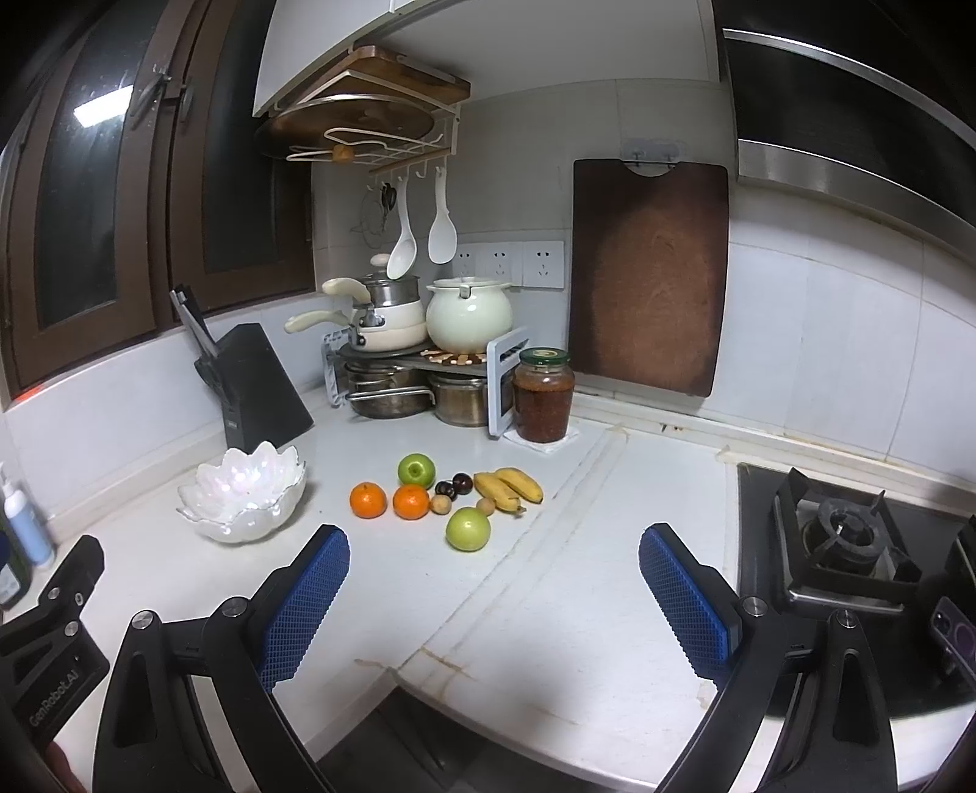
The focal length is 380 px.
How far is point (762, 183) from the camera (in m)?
0.36
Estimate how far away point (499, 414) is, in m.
0.61
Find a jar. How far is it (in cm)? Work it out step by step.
Location: (543, 381)
Edge pixels: (514, 395), (572, 395)
Size in pixels = 572 - 514 = 58 px
Real size ≈ 9.2 cm
Depth = focal length × real size / size in pixels = 380 × 9.2 / 58 = 60.3 cm
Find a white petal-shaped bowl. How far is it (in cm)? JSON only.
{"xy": [242, 499], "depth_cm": 45.3}
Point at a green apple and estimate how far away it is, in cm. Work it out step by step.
Location: (415, 469)
Edge pixels: (398, 466), (435, 473)
Size in pixels = √((435 - 398)² + (473 - 466)²) = 38 px
Real size ≈ 5.0 cm
Depth = focal length × real size / size in pixels = 380 × 5.0 / 38 = 50.0 cm
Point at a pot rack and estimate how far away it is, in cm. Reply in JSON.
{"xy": [388, 152], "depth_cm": 56.0}
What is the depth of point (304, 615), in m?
0.08
